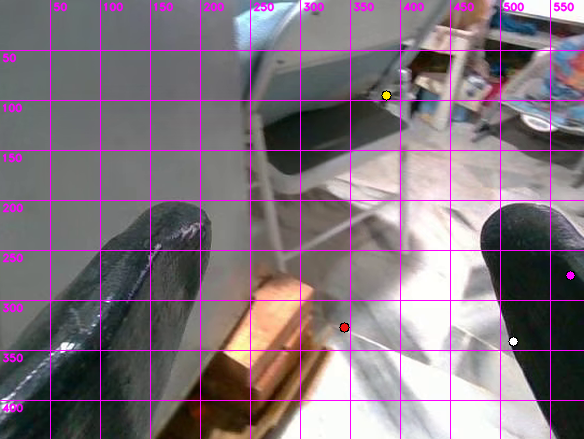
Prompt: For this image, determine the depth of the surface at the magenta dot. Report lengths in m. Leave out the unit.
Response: 0.071

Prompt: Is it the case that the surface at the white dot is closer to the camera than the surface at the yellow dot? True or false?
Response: true

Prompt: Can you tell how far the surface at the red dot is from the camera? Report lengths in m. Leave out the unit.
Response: 0.999

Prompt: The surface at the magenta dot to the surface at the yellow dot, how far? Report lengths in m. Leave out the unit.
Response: 1.094

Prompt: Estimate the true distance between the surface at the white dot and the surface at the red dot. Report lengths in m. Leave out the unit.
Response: 0.938

